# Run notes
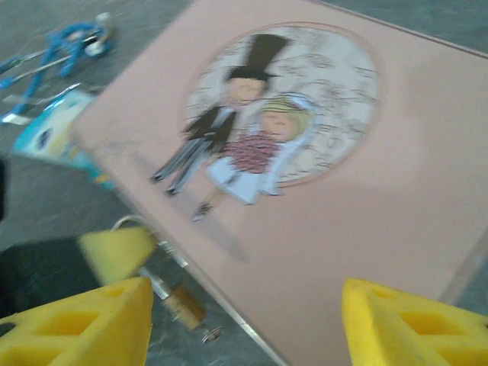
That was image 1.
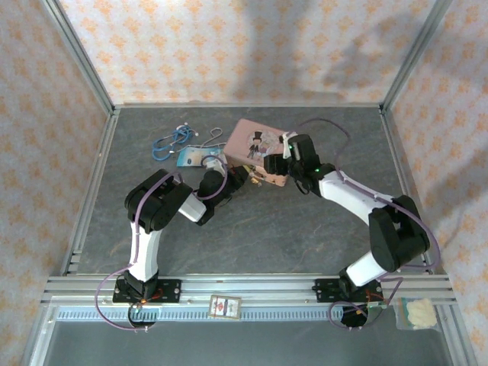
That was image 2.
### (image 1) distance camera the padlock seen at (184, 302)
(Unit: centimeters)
18.3

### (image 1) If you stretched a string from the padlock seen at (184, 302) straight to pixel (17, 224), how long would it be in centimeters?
23.8

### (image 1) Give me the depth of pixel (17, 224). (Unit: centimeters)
30.8

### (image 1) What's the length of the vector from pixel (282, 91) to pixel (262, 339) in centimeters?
13.1

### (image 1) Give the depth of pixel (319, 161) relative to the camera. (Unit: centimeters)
15.2

